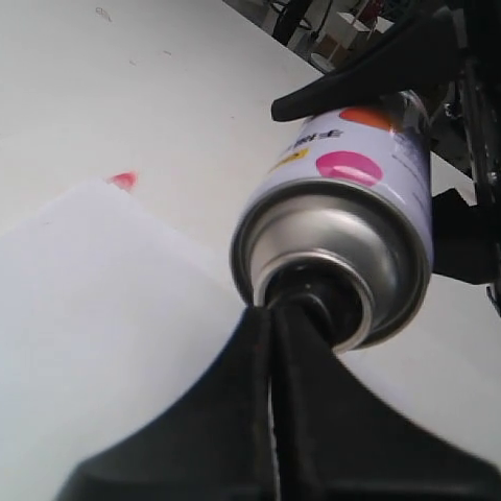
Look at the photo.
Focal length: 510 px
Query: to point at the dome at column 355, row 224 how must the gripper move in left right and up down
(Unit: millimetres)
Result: 20 to the right, then 27 up
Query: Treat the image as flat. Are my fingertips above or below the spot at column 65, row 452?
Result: above
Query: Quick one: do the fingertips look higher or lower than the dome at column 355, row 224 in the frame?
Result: lower
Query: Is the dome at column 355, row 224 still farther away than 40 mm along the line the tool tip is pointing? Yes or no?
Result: no
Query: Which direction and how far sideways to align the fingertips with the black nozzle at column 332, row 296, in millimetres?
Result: 13 to the right
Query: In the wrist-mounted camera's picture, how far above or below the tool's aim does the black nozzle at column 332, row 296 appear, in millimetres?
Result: 13 up
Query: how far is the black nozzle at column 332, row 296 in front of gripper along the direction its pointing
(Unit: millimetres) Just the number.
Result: 9
